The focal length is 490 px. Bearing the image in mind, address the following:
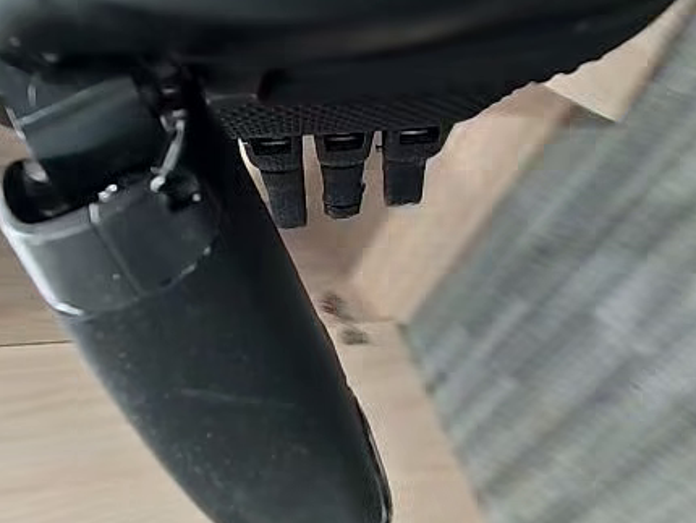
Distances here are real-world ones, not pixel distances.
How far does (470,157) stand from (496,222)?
9.8 cm

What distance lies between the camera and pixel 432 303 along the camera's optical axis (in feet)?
2.479

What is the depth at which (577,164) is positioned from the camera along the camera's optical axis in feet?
2.091

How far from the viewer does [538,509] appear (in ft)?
2.200

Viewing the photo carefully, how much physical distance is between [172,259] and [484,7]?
0.141ft

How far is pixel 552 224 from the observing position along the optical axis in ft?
2.162

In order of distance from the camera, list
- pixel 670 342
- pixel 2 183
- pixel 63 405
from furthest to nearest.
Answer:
1. pixel 670 342
2. pixel 63 405
3. pixel 2 183

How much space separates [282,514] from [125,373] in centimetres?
3.6

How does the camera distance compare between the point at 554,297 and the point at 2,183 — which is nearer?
the point at 2,183

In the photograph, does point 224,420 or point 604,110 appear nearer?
point 224,420

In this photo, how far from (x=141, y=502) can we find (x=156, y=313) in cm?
41.1

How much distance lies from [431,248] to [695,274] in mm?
288

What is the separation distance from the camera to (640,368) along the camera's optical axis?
594 millimetres

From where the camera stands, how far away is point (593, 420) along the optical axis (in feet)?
2.052

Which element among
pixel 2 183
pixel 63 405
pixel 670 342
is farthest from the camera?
pixel 670 342

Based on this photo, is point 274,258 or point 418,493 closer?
point 274,258

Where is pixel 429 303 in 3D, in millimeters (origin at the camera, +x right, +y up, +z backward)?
(119, -62, -750)

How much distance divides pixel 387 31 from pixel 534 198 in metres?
0.667

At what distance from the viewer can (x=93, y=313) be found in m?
0.057

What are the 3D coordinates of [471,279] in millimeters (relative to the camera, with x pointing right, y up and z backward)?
(174, -25, -733)

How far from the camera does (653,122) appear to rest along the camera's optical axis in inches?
22.89

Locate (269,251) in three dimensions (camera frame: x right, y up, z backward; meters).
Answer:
(-0.011, 0.001, -0.065)

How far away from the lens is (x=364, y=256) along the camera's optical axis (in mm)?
793
